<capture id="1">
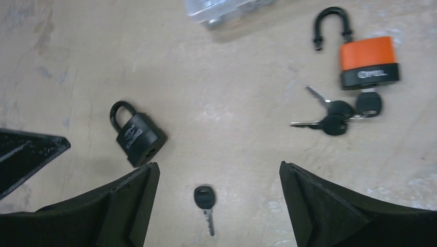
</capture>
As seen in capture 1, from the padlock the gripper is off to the right.
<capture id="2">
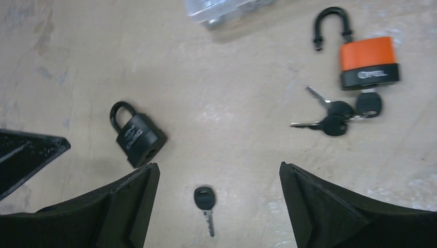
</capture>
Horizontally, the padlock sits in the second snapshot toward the left.
